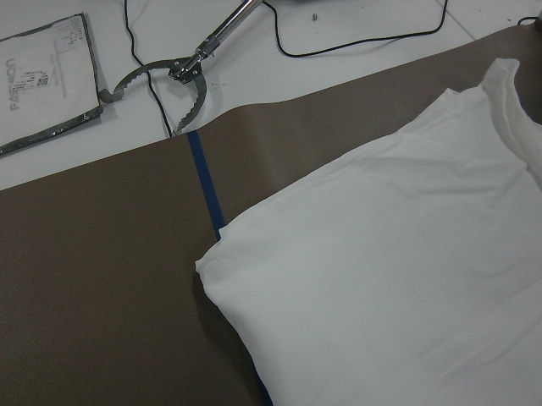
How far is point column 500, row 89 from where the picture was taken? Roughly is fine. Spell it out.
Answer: Three hundred forty-eight millimetres.
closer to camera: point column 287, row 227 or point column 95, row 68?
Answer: Point column 287, row 227.
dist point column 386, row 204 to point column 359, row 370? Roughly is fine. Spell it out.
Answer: One hundred twenty-eight millimetres.
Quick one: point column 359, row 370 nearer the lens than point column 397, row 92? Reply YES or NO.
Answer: YES.
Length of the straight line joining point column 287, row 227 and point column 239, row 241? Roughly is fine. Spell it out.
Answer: Thirty-nine millimetres.
